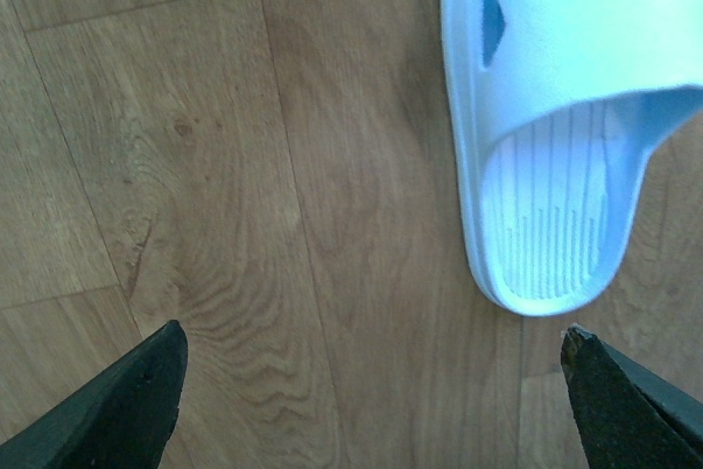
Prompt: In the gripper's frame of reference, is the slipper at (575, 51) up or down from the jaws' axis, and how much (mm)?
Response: You'd move 44 millimetres up.

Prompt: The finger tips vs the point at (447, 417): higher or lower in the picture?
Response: The finger tips are higher in the picture.

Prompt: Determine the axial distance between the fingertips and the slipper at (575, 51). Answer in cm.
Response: I'd say 10.5 centimetres.

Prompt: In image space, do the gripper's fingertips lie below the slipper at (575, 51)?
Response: Yes.

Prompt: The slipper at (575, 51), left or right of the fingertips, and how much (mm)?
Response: Something like 82 millimetres right.

